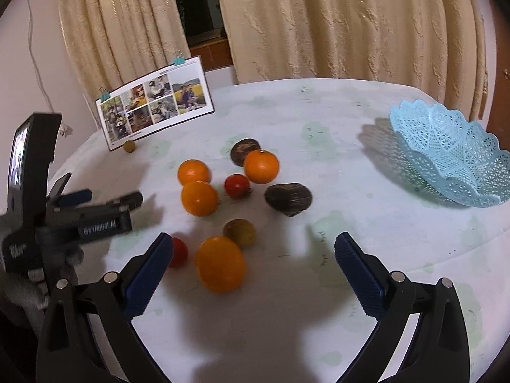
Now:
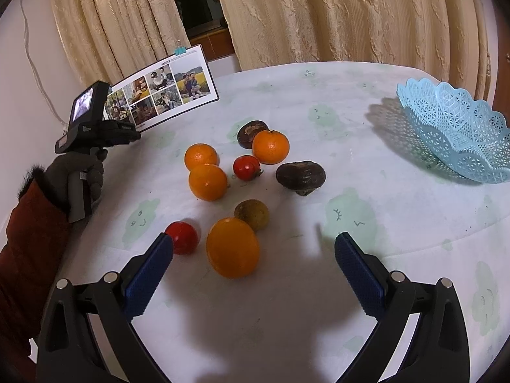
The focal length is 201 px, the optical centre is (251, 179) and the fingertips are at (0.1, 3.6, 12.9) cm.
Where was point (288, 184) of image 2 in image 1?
[276, 205]
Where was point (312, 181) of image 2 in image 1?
[299, 204]
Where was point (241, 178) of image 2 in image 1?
[231, 196]
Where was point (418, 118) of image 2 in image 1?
[408, 143]
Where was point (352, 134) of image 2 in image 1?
[343, 155]
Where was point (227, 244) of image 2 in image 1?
[215, 260]
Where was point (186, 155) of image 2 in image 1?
[180, 171]
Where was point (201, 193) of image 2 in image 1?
[192, 209]
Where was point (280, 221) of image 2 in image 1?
[267, 241]
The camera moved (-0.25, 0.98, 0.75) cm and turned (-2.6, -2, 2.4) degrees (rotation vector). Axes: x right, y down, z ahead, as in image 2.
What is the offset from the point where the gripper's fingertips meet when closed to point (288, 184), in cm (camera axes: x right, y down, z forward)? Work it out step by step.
In image 1: (276, 205)
Lens distortion: small
Without the rotation = (276, 205) rotated by (2.6, 2, -2.4) degrees = (284, 195)
Disparity in y = 195 - 184 = 11 px
Pixels from centre = 195 - 179 = 16 px
Depth = (focal length * move down - pixels from centre * move ahead) / disparity = (201 * 0.98 - 16 * 0.75) / 11 = (196.98 - 12) / 11 = 184.98 / 11 = 16.8 cm
Right of the camera = (x - centre x) * depth / focal length = (288 - 251) * 16.8 / 201 = 3.1 cm
Down from the camera = (y - centre y) * depth / focal length = (184 - 179) * 16.8 / 201 = 0.4 cm
From the fingertips = (right, down, depth) - fingertips = (3.1, 0.4, 16.8) - (0.1, 3.6, 12.9) = (3.0, -3.2, 3.9) cm
Is that point where the fingertips would close? no
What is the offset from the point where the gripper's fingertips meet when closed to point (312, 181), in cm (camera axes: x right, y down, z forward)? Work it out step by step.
In image 1: (299, 204)
Lens distortion: small
Without the rotation = (299, 204) rotated by (2.6, 2, -2.4) degrees = (307, 193)
Disparity in y = 193 - 181 = 12 px
Pixels from centre = 193 - 179 = 14 px
Depth = (focal length * move down - pixels from centre * move ahead) / disparity = (201 * 0.98 - 14 * 0.75) / 12 = (196.98 - 10.5) / 12 = 186.48 / 12 = 15.5 cm
Right of the camera = (x - centre x) * depth / focal length = (312 - 251) * 15.5 / 201 = 4.7 cm
Down from the camera = (y - centre y) * depth / focal length = (181 - 179) * 15.5 / 201 = 0.2 cm
From the fingertips = (right, down, depth) - fingertips = (4.7, 0.2, 15.5) - (0.1, 3.6, 12.9) = (4.6, -3.4, 2.6) cm
Is that point where the fingertips would close? no
